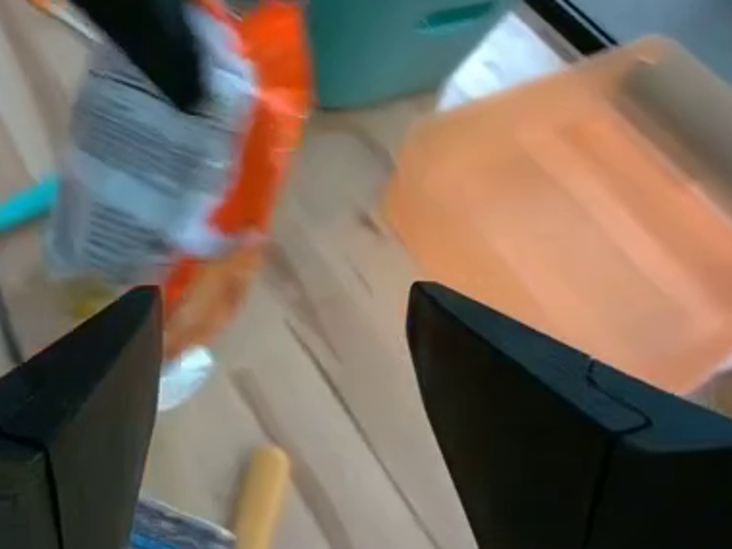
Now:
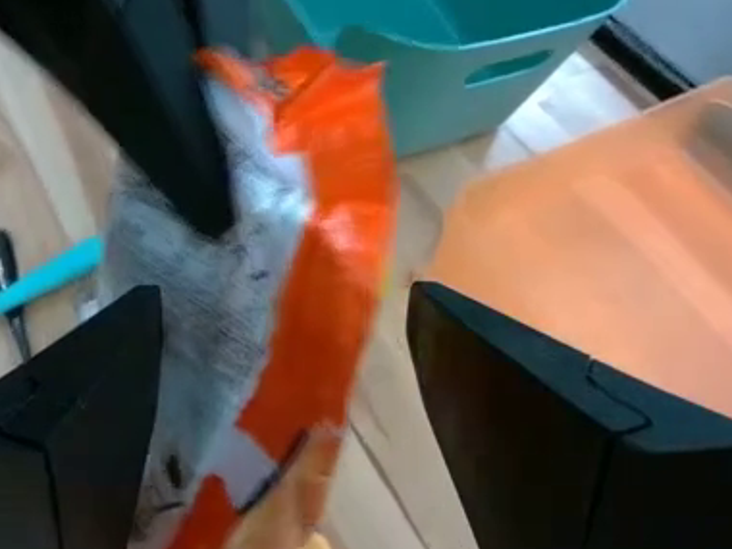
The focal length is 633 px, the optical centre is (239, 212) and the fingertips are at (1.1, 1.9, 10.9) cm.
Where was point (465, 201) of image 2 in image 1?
[412, 140]
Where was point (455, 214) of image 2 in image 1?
[404, 154]
